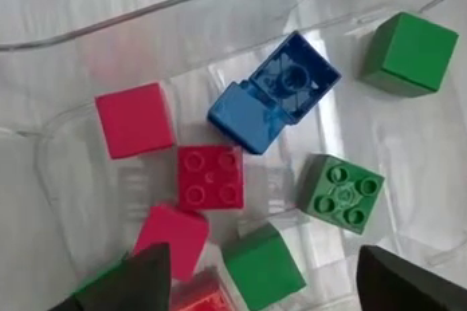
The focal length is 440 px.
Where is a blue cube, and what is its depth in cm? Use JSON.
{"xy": [273, 93], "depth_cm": 20.7}
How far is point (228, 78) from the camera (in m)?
0.23
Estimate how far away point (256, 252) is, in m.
0.21
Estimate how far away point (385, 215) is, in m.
0.25
